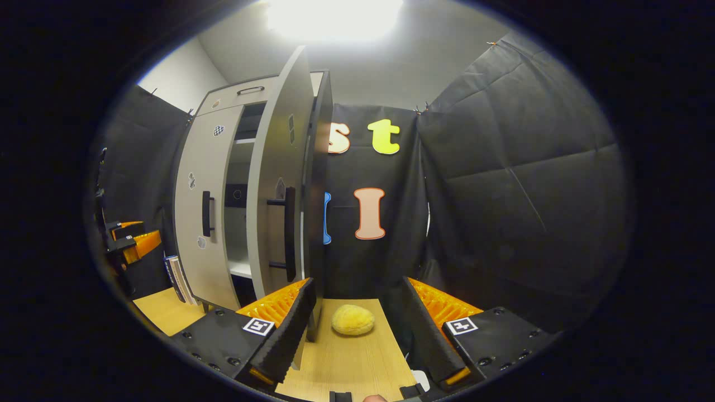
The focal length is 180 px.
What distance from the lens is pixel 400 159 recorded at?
0.464m

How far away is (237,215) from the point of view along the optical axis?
0.314 m

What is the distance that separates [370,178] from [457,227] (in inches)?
9.82

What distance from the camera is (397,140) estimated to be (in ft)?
1.544

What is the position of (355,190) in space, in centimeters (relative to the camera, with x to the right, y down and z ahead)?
(-0.8, -4.1, 44.4)

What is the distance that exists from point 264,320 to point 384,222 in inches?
15.69

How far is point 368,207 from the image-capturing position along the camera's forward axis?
44.4cm

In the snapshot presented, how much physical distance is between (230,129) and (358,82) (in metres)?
0.470

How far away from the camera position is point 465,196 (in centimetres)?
29.0

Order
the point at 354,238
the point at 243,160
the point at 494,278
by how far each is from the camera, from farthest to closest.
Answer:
the point at 354,238, the point at 243,160, the point at 494,278

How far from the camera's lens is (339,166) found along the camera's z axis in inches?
17.43

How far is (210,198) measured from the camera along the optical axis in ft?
0.750

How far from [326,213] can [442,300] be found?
36.3cm

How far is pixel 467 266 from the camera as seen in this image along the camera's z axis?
27.2 cm

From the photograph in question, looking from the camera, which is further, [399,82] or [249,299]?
[399,82]

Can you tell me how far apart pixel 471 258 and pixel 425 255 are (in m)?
0.143

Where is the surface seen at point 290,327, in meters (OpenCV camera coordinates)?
(-0.037, 0.075, 0.069)

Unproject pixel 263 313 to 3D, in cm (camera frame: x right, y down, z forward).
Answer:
(-5.5, 7.1, 7.5)

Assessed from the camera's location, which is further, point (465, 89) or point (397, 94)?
point (397, 94)

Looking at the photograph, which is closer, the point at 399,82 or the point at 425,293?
the point at 425,293

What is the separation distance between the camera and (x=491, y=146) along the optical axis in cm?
22.1

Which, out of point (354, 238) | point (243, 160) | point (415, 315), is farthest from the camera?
point (354, 238)

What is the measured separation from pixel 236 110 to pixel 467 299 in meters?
0.616
